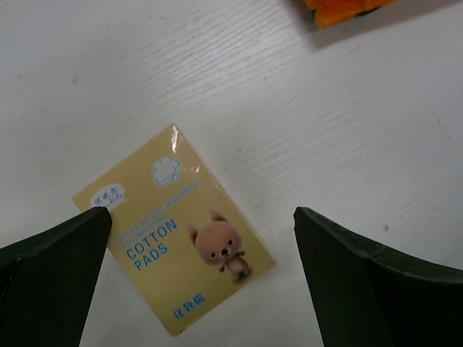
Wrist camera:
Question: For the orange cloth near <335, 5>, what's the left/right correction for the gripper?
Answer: Right by 7.1 centimetres.

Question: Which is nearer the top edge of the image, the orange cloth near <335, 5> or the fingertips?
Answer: The orange cloth near <335, 5>.

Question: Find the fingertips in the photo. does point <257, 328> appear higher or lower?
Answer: Lower.

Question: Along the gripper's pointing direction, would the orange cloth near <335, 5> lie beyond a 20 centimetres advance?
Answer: No.

